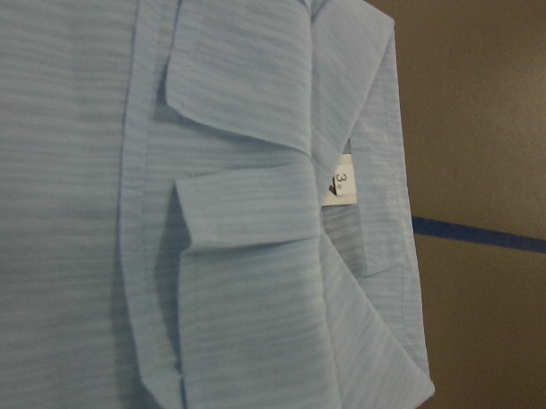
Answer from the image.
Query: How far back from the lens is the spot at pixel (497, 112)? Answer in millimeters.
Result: 292 millimeters
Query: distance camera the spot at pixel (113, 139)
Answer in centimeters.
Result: 14.8 centimeters
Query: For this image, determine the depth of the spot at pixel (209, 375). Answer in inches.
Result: 6.3 inches
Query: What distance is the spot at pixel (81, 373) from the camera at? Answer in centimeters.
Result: 13.6 centimeters
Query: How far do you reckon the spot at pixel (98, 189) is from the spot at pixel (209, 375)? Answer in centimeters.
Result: 8.1 centimeters
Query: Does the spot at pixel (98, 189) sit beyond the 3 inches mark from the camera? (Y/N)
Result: Y
